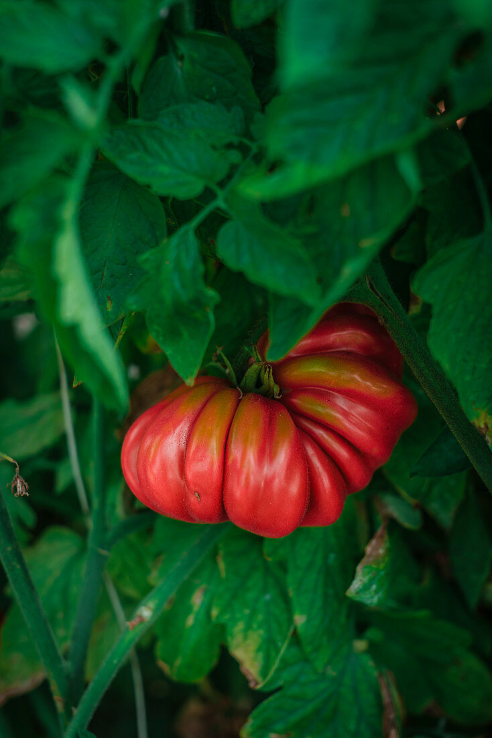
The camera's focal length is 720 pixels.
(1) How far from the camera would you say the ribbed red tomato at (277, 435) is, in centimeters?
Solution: around 27.1cm
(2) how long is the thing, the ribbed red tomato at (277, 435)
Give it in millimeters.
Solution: around 110mm
